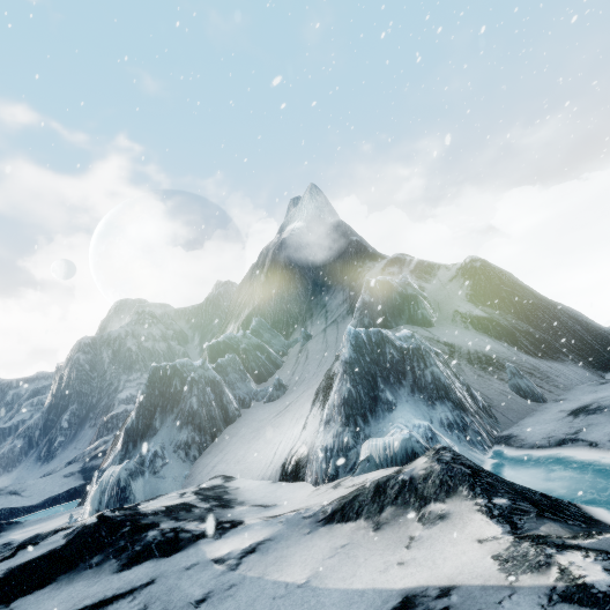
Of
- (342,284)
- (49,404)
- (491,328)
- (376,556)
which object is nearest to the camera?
(376,556)

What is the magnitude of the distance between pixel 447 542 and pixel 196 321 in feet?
255

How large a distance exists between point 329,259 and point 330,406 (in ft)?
96.5

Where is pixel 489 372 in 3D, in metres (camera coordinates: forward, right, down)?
(19.16, 9.64, 3.51)

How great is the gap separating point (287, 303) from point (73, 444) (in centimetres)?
3914

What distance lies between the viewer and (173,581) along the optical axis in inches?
306

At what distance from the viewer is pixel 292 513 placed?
32.0ft

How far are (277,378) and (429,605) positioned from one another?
22.2 metres

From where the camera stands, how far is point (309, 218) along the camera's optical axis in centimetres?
5273

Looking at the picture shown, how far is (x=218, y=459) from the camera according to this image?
19426 millimetres

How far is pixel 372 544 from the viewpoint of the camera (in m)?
6.90

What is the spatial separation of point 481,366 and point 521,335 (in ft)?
16.1

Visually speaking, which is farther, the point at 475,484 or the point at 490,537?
the point at 475,484

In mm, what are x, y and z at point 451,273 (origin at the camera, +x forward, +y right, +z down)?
(31285, 12633, -2743)

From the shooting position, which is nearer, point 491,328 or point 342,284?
point 491,328

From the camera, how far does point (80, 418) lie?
58336 mm

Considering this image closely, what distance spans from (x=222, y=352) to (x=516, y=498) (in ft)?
92.4

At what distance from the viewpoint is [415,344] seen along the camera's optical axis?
58.1ft

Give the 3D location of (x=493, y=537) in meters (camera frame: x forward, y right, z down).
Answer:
(5.56, 2.80, 3.43)

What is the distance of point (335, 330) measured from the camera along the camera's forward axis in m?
32.6

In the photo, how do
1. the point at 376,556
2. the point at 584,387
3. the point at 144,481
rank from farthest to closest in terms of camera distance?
1. the point at 144,481
2. the point at 584,387
3. the point at 376,556

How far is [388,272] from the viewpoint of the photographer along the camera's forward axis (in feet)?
115

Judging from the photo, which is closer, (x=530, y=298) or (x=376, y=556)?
(x=376, y=556)
